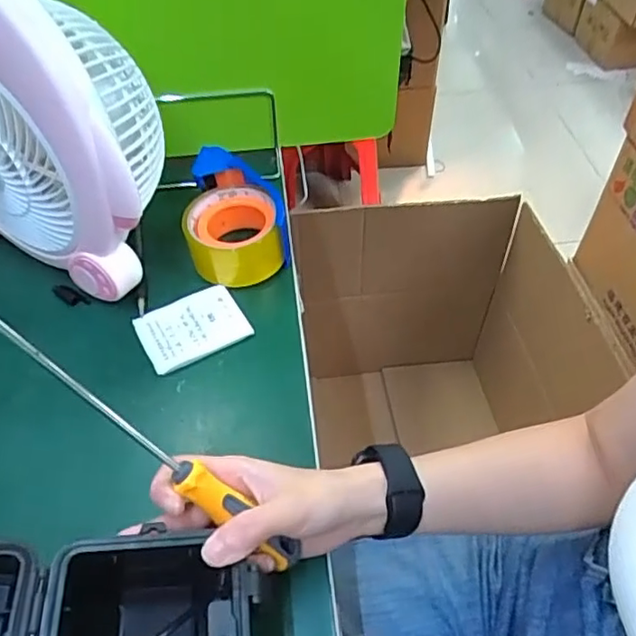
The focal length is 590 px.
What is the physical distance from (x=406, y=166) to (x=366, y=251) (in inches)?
25.93

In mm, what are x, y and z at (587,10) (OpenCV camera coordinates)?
(839, -957, 1846)

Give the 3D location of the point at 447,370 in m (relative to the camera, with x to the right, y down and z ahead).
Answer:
(0.281, 0.114, 1.285)

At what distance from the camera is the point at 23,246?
56.1 centimetres

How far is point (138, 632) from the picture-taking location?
0.361 m

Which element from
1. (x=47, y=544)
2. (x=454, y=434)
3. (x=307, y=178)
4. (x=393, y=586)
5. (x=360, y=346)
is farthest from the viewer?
(x=307, y=178)

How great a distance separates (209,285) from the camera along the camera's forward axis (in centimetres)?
54.9

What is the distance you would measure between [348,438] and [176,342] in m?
0.916

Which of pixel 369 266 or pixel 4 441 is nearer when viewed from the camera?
pixel 4 441

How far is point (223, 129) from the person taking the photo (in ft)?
2.232

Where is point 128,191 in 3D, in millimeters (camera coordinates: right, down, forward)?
(-144, -96, 450)

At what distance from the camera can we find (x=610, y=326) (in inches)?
41.17

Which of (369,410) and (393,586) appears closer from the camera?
(393,586)

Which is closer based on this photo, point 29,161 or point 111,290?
point 29,161

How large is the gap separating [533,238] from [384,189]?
1.925 feet

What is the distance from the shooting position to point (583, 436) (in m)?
0.432

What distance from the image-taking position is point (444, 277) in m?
1.097

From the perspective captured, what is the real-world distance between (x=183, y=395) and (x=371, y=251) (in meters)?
0.600

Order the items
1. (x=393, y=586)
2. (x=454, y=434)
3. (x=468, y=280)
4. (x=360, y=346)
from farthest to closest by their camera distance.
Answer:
(x=454, y=434) → (x=360, y=346) → (x=468, y=280) → (x=393, y=586)

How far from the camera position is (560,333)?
3.940 ft

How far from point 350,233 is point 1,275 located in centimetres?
58.1

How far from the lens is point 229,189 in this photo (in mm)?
560

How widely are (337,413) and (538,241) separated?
0.566 metres
